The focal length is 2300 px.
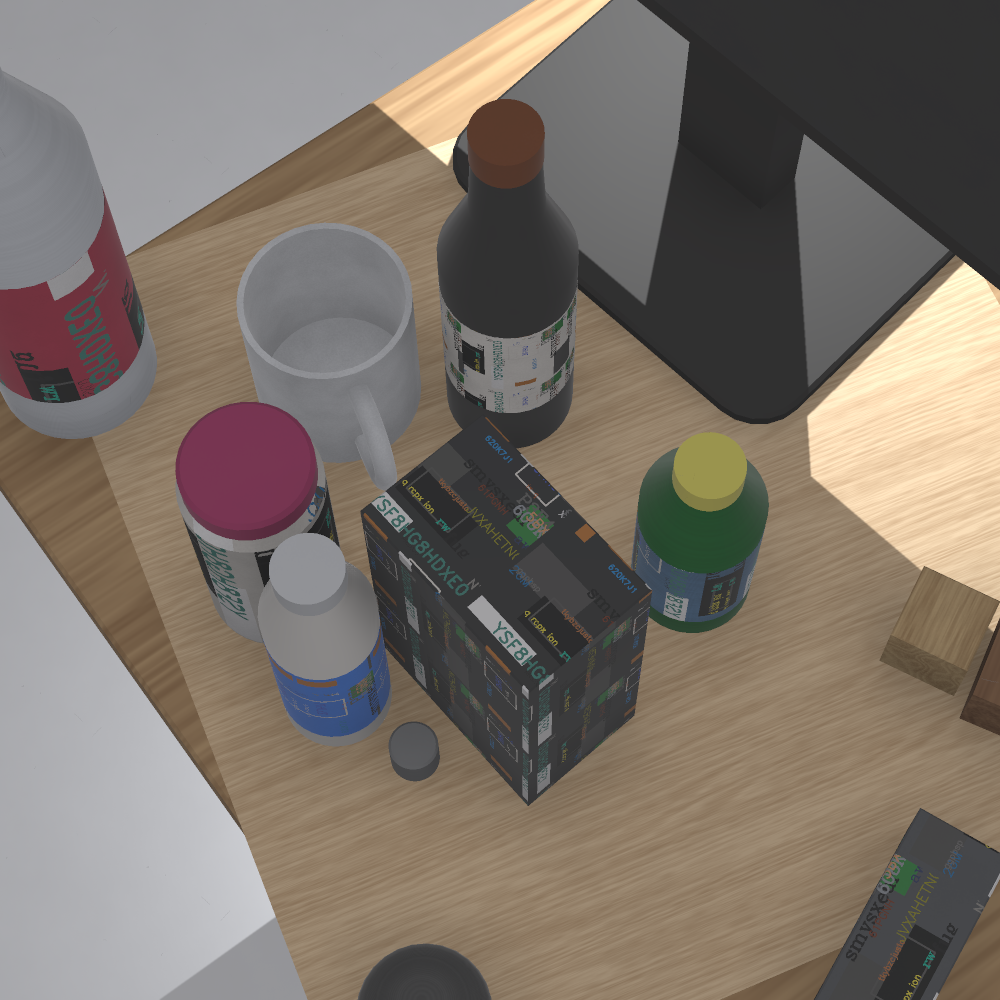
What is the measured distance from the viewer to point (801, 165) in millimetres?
1133

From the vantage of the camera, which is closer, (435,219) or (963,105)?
(963,105)

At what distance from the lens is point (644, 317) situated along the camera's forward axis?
1.102 meters

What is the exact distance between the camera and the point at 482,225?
92.7 centimetres

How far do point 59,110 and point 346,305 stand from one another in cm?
20.9

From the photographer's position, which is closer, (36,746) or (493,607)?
(493,607)

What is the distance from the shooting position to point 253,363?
102.8cm

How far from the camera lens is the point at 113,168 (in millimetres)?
2085

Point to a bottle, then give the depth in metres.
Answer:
[508, 283], 0.947 metres

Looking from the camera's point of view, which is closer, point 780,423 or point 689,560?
point 689,560

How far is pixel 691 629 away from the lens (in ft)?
3.431

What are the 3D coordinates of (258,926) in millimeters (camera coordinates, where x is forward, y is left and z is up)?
(1815, 190, -336)

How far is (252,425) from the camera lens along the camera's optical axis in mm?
939

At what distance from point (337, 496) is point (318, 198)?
0.161 metres

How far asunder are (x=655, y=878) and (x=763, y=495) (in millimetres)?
176

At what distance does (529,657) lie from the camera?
87.6 cm

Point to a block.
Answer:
(939,631)

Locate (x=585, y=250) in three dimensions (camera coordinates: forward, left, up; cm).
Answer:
(111.6, -4.1, 12.1)

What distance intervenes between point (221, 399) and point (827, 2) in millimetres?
349
